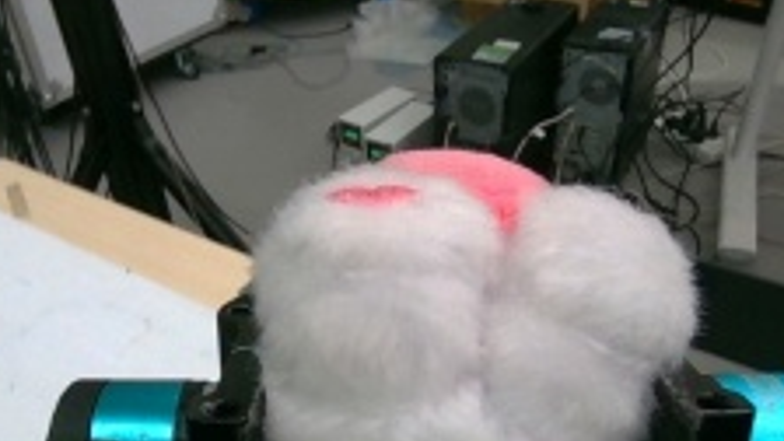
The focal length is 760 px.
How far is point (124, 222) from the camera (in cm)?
61.2
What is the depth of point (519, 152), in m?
1.63
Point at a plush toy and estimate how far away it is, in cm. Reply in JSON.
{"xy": [463, 425], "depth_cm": 7.8}
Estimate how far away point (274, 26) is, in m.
2.77
